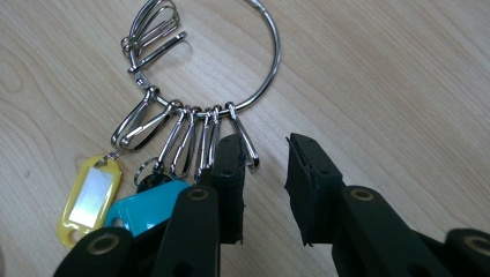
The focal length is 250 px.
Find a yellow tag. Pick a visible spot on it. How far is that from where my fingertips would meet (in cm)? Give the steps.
Where the fingertips would meet: at (264, 157), depth ≈ 11.2 cm
Yellow tag: at (97, 181), depth ≈ 12.7 cm
Ahead = object depth - fingertip depth = 12.7 - 11.2 = 1.5 cm
Right of the fingertips ≈ -8.3 cm
Down from the fingertips ≈ 1.3 cm
Total distance = √(ahead² + right² + down²) = √(1.5² + (-8.3)² + 1.3²) = 8.5 cm
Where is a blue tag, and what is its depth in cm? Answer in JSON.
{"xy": [143, 210], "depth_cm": 12.0}
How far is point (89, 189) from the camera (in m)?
0.126
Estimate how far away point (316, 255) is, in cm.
12.5
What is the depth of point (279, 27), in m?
0.150
